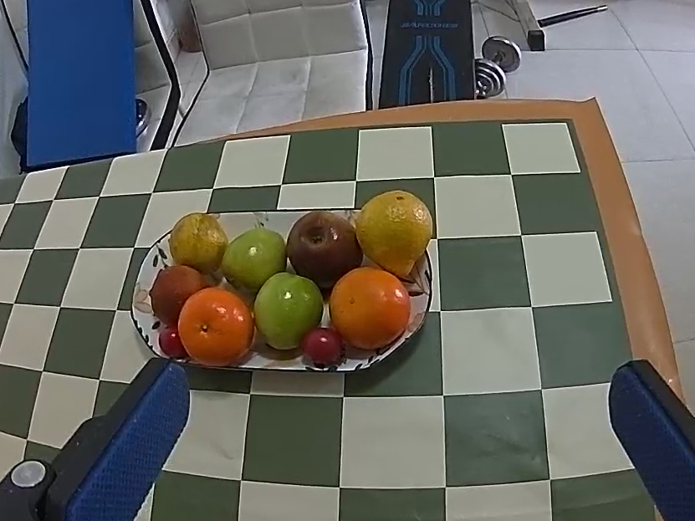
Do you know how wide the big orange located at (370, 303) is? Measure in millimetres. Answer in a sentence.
A gripper closing on the big orange located at (370, 303) needs an opening of about 63 millimetres.
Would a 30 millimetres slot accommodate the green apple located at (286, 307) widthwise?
no
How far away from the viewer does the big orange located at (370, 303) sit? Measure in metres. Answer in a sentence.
Measured from the camera, the big orange located at (370, 303) is 0.389 metres away.
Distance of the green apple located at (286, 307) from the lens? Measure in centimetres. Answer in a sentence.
The green apple located at (286, 307) has a depth from the camera of 39.8 centimetres.
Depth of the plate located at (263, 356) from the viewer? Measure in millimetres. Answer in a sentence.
In this image, the depth of the plate located at (263, 356) is roughly 412 millimetres.
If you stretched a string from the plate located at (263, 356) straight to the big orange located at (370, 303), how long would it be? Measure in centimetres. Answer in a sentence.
Measured point to point, the plate located at (263, 356) and the big orange located at (370, 303) are 10.7 centimetres apart.
